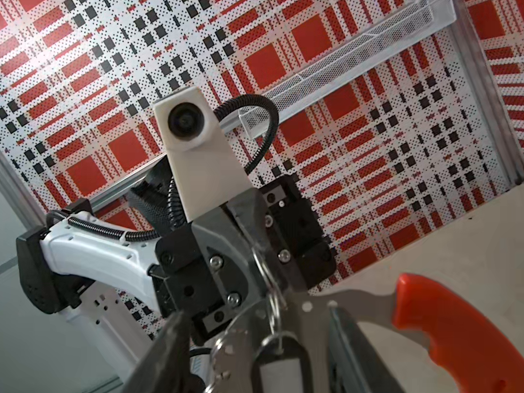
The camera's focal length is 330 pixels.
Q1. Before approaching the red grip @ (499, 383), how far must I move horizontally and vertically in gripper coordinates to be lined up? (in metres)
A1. 0.088 metres to the right and 0.035 metres down

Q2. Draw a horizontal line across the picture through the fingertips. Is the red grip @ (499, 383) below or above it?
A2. below

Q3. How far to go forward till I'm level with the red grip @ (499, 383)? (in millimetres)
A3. 6 millimetres

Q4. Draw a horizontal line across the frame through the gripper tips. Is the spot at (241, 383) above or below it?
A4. below

